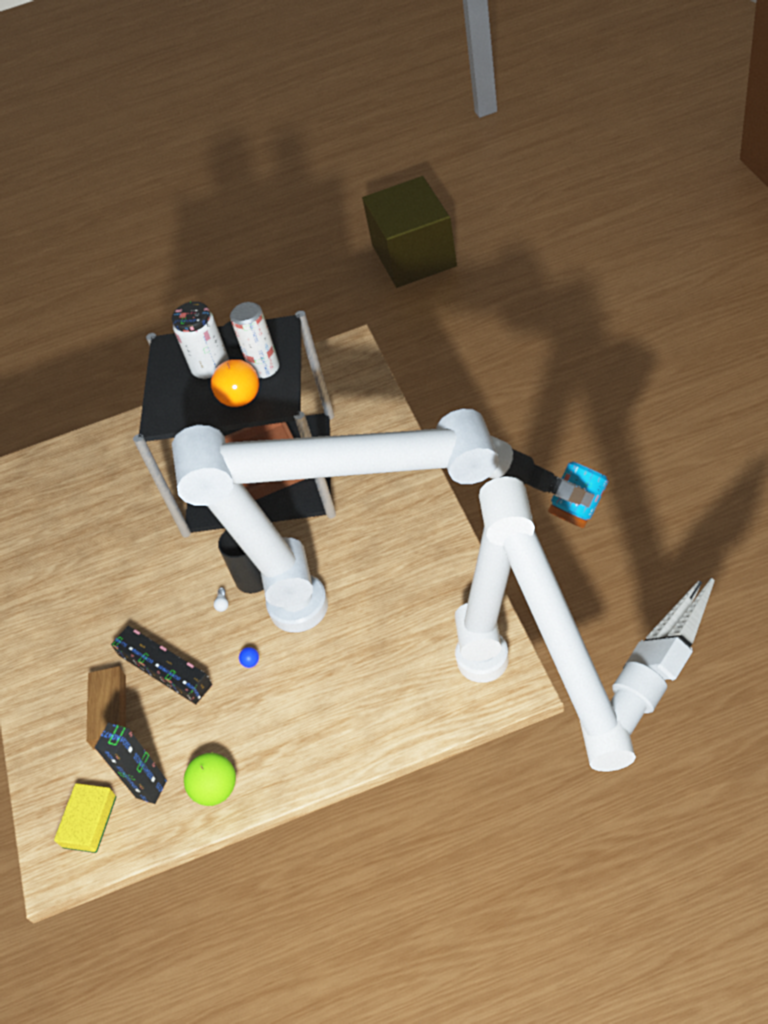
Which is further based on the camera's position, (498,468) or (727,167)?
(727,167)

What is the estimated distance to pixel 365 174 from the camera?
402.8 cm

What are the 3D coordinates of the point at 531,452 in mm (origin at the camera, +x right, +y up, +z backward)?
(411, 166, -3122)

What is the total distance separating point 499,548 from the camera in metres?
1.565

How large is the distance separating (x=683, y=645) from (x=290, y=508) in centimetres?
79.4

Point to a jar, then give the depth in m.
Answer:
(590, 486), 1.857 m

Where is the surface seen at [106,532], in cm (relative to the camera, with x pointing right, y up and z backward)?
(-53.2, -3.9, -214.7)

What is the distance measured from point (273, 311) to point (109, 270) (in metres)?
0.687

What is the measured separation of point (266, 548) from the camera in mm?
1779

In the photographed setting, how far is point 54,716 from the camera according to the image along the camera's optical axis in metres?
1.914

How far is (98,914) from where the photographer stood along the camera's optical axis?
98.86 inches

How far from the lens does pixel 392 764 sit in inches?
69.31

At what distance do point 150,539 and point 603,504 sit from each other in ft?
4.387

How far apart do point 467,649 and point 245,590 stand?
460mm

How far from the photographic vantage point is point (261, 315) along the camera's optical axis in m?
1.847

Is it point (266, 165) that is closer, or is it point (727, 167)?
point (727, 167)

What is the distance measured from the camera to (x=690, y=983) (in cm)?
223.0

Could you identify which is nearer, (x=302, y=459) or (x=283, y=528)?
(x=302, y=459)
